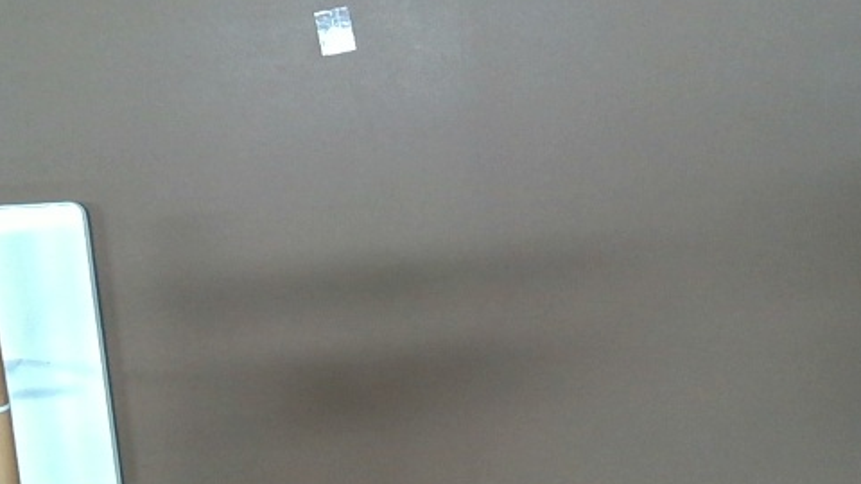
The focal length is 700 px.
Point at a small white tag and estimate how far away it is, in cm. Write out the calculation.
Location: (332, 22)
Edges: (331, 10), (339, 52)
Apparent size = sqrt((339 - 331)^2 + (52 - 10)^2) = 43 px
Real size: about 3.0 cm
Distance = focal length * real size / apparent size = 700 * 3.0 / 43 = 48.8 cm
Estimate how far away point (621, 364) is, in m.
0.525
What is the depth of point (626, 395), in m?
0.529
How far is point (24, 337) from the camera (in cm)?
52.4
